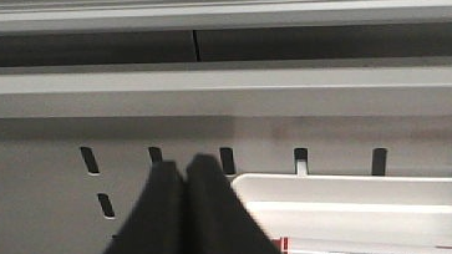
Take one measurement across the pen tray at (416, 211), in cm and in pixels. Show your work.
Real size ≈ 3.7 cm
Edge pixels: (407, 177), (407, 243)
Apparent size = 243 - 177 = 66 px
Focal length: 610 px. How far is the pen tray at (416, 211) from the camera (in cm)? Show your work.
Distance from the camera = focal length * real size / apparent size = 610 * 3.7 / 66 = 34.2 cm
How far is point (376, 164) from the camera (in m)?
0.320
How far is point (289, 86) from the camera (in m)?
0.282
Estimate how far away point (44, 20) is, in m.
0.275
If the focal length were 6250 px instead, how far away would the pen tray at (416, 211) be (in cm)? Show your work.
Distance from the camera = focal length * real size / apparent size = 6250 * 3.7 / 66 = 350.4 cm
